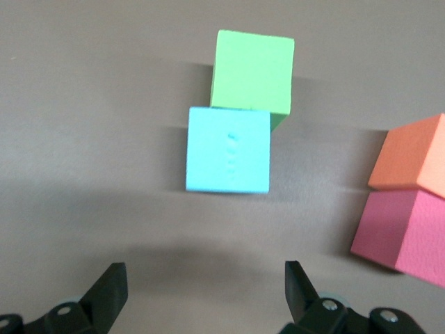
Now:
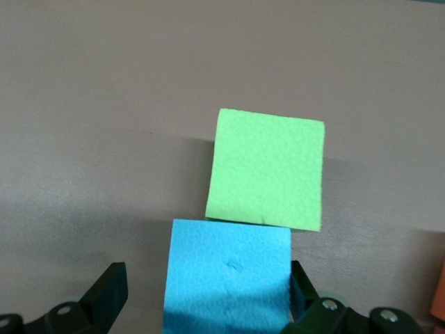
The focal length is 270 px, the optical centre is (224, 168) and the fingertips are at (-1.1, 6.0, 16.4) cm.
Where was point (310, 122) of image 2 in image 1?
[284, 39]
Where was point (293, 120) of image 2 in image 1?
[271, 38]
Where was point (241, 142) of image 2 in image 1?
[235, 54]
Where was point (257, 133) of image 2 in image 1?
[246, 48]
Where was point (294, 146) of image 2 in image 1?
[272, 57]
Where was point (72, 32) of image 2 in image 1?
out of view
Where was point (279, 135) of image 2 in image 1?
[262, 49]
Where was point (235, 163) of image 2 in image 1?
[231, 69]
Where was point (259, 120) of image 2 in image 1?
[247, 38]
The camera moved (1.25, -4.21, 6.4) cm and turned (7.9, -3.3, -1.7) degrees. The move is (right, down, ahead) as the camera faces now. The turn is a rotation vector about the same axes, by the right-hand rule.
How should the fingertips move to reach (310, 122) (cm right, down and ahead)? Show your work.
Match in image 1: (284, 39)
Lens distortion: small
Corrected for the turn = (284, 39) rotated by (-7.9, 3.3, 1.7) degrees = (300, 83)
Parallax in y = 83 - 122 = -39 px
Pixels from centre = 83 - 168 = -85 px
Depth = (focal length · move down - pixels from centre · move ahead) / parallax = (270 · (-4.21) - (-85) · 6.4) / (-39) = (-1136.7 - (-544)) / (-39) = -592.7 / (-39) = 15.2 cm
Right of the camera = (x - centre x) · depth / focal length = (310 - 224) · 15.2 / 270 = 4.8 cm
Down from the camera = (y - centre y) · depth / focal length = (122 - 168) · 15.2 / 270 = -2.6 cm
From the fingertips = (right, down, depth) - fingertips = (4.8, -2.6, 15.2) - (-1.1, 6.0, 16.4) = (5.9, -8.6, -1.2) cm
Would the fingertips close on that exact spot? no
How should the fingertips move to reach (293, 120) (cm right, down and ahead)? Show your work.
Match in image 1: (271, 38)
Lens distortion: small
Corrected for the turn = (271, 38) rotated by (-7.9, 3.3, 1.7) degrees = (287, 82)
Parallax in y = 82 - 120 = -38 px
Pixels from centre = 82 - 168 = -86 px
Depth = (focal length · move down - pixels from centre · move ahead) / parallax = (270 · (-4.21) - (-86) · 6.4) / (-38) = (-1136.7 - (-550.4)) / (-38) = -586.3 / (-38) = 15.4 cm
Right of the camera = (x - centre x) · depth / focal length = (293 - 224) · 15.4 / 270 = 3.9 cm
Down from the camera = (y - centre y) · depth / focal length = (120 - 168) · 15.4 / 270 = -2.7 cm
From the fingertips = (right, down, depth) - fingertips = (3.9, -2.7, 15.4) - (-1.1, 6.0, 16.4) = (5.0, -8.7, -1.0) cm
Would the fingertips close on that exact spot? no
